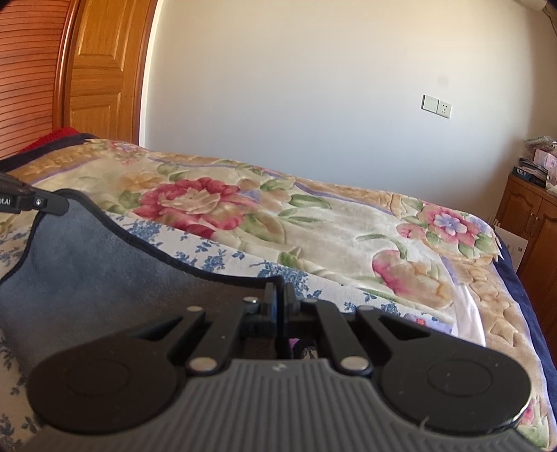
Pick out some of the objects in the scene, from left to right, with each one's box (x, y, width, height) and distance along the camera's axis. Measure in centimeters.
1. floral blanket: [11, 139, 546, 308]; 44.6 cm
2. white wall socket: [422, 95, 30, 23]; 108.3 cm

